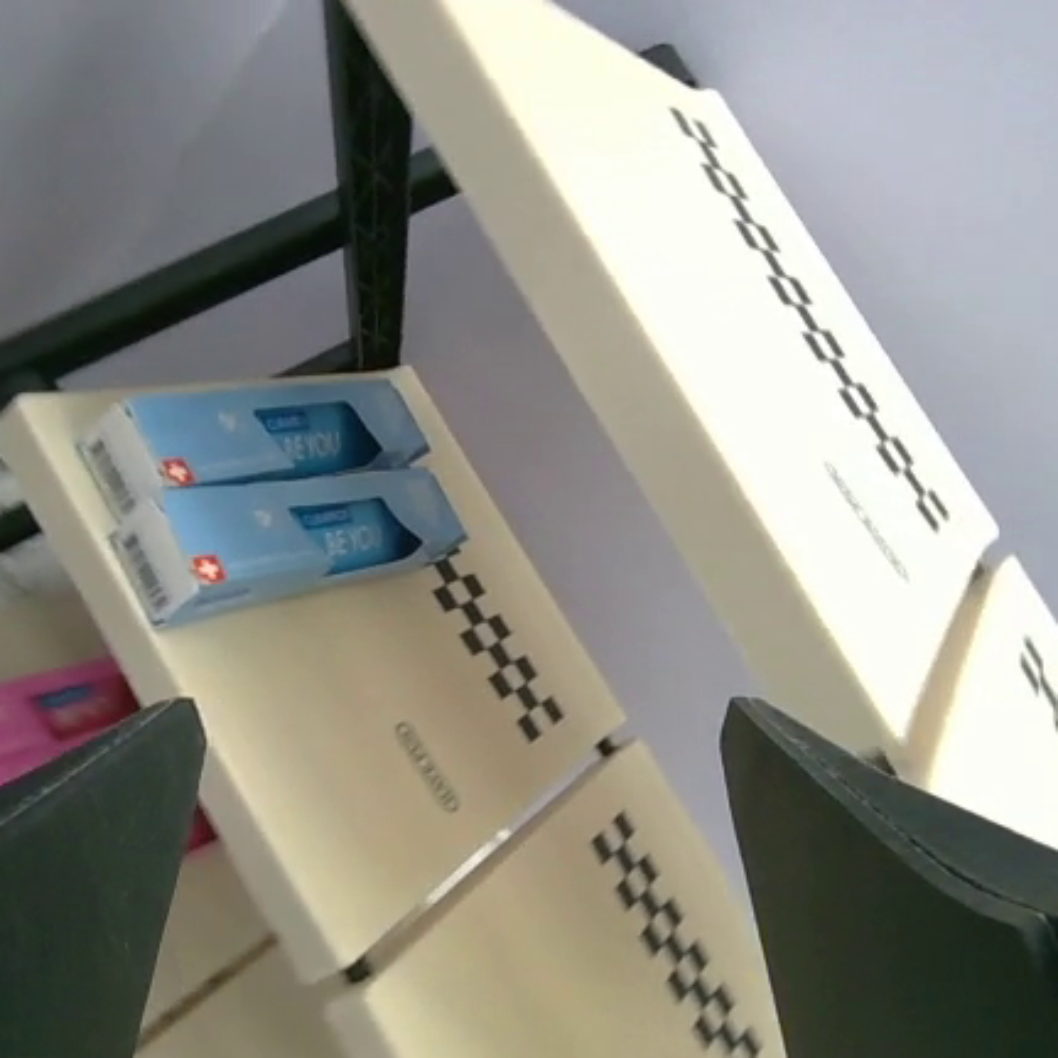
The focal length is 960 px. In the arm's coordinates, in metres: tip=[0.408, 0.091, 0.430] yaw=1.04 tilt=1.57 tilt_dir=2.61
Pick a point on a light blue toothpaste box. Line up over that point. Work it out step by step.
Light blue toothpaste box: pixel (212, 551)
Where the gripper would land: (18, 988)
Offset right in the image: about 0.011 m
Offset up in the image: about 0.140 m
Image right, in the arm's axes = (cos(yaw), sin(yaw)) = (cos(1.04), sin(1.04)) = (0.506, 0.862)
Image up, in the arm's axes = (-sin(yaw), cos(yaw)) = (-0.862, 0.506)
Move = offset right * image right + offset up * image up = 0.011 * (0.506, 0.862) + 0.140 * (-0.862, 0.506) = (-0.115, 0.080) m
Target = tip + move = (0.408, 0.091) + (-0.115, 0.080) = (0.293, 0.171) m
Distance to move = sqrt((-0.115)^2 + 0.080^2) = 0.140 m
Lined up to begin with (within 0.02 m)? 0.140 >= 0.02, so no
